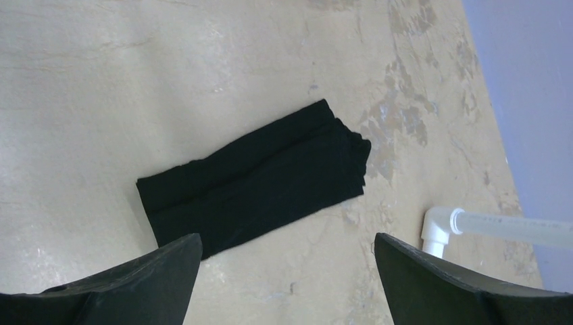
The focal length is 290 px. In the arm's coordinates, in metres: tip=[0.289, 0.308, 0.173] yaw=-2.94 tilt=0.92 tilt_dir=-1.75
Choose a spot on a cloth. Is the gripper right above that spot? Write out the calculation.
Cloth: at (289, 169)
Spot straight below the gripper: (221, 218)
Offset right in the image ≈ 0.067 m
Offset up in the image ≈ 0.047 m
Image right, in the arm's axes = (cos(yaw), sin(yaw)) = (cos(-2.94), sin(-2.94)) = (-0.980, -0.200)
Image up, in the arm's axes = (-sin(yaw), cos(yaw)) = (0.200, -0.980)
Move = offset right × image right + offset up × image up = 0.067 × (-0.980, -0.200) + 0.047 × (0.200, -0.980) = (-0.056, -0.059) m
Target = tip + move = (0.289, 0.308) + (-0.056, -0.059) = (0.233, 0.249) m
Length of the move = √((-0.056)² + (-0.059)²) = 0.081 m
Lined up (within 0.02 m)? 0.081 ≥ 0.02, so no
